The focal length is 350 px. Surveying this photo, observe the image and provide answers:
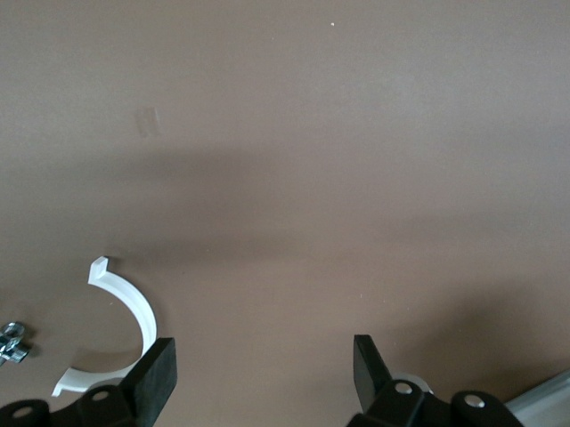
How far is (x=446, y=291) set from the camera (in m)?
0.426

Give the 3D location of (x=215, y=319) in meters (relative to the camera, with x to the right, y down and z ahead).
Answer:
(-0.090, 0.128, 0.430)

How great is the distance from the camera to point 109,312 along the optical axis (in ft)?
1.392

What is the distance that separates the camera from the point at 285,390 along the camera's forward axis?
1.513 feet

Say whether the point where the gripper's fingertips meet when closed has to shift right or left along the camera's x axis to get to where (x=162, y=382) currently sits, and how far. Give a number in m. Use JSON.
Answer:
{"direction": "left", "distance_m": 0.040}

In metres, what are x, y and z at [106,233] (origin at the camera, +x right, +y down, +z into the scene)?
(-0.210, 0.019, 0.397)

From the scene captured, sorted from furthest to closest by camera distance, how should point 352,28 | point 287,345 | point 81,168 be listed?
point 287,345 → point 81,168 → point 352,28

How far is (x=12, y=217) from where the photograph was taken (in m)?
0.389

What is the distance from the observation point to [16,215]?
389 mm

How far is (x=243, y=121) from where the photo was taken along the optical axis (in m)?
0.367

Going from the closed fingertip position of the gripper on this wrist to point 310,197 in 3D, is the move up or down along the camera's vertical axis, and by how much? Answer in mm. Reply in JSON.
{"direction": "up", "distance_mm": 84}

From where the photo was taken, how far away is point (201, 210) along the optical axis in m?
0.392

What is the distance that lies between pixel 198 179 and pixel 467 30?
0.320 metres

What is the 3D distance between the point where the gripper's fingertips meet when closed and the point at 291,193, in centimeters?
24.2

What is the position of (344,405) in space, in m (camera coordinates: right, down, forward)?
(0.077, 0.258, 0.470)

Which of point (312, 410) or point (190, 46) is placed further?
point (312, 410)

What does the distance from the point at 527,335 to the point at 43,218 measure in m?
0.614

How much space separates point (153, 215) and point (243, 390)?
26.1 cm

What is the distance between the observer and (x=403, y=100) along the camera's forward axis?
0.364 meters

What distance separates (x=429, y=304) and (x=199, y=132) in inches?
13.54

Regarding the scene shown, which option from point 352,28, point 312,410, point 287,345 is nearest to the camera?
point 352,28

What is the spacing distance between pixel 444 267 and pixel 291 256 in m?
0.187

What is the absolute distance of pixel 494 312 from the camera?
435 mm

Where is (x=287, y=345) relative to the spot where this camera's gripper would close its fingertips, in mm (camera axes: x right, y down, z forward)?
(10, 103, 278)

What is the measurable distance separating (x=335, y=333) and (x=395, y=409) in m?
0.355

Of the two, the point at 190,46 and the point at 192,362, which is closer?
the point at 190,46
